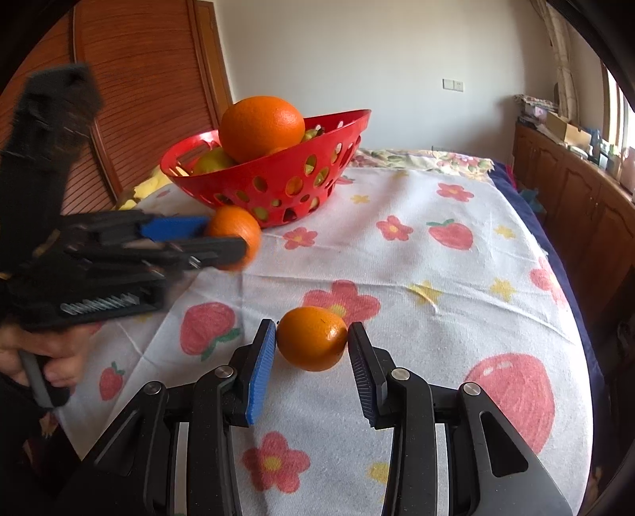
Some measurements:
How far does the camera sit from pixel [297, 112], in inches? 8.2
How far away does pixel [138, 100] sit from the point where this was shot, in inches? 25.3
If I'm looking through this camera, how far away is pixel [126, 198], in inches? 22.1
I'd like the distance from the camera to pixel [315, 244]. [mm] 225
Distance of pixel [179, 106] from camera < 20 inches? Nope.
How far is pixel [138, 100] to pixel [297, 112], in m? 0.963
